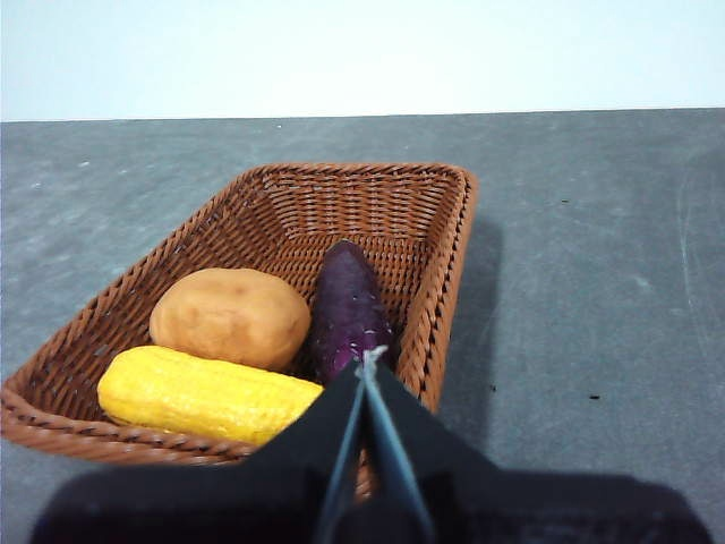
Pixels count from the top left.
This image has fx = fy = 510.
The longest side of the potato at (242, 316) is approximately 8 cm.
